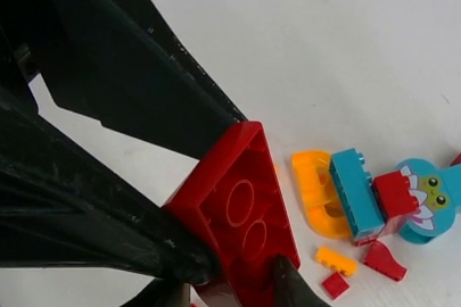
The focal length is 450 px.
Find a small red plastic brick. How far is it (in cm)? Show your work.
Pixel: (378, 257)
Edge pixels: (368, 251), (406, 272)
Apparent span = √((406 - 368)² + (272 - 251)²) = 43 px
Real span ≈ 3.2 cm
Depth = focal length · real span / apparent span = 450 · 3.2 / 43 = 33.5 cm
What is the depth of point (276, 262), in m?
0.137
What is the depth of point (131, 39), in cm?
11.4
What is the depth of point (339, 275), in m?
0.349
